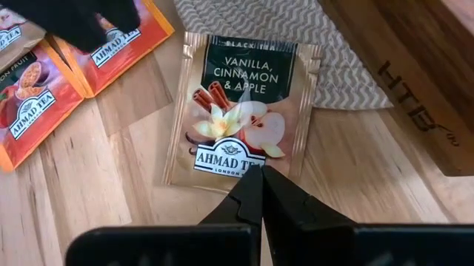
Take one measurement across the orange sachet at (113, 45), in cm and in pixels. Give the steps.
Real size ≈ 6.5 cm
Endpoints: (71, 68), (165, 18)
Size in the image = √((165 - 71)² + (68 - 18)²) = 106 px
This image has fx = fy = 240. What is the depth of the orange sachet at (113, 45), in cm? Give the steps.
Distance from the camera = focal length × real size / size in the image = 240 × 6.5 / 106 = 14.7 cm
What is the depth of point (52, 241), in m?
0.13
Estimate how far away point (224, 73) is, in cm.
11.3
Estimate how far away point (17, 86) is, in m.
0.15
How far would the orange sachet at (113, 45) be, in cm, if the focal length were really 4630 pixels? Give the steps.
Distance from the camera = focal length × real size / size in the image = 4630 × 6.5 / 106 = 283.9 cm
